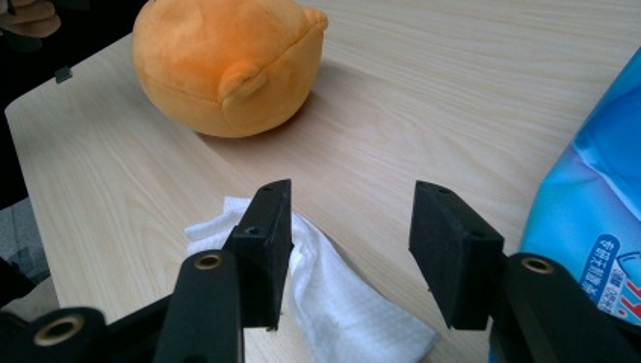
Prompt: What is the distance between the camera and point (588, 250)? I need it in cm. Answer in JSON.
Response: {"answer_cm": 10.6}

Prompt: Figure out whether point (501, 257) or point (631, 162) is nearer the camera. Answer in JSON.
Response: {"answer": "point (501, 257)"}

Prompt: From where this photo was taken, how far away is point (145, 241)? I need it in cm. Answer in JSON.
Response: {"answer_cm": 23.2}

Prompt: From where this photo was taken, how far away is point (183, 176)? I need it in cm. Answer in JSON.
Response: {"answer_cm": 26.6}

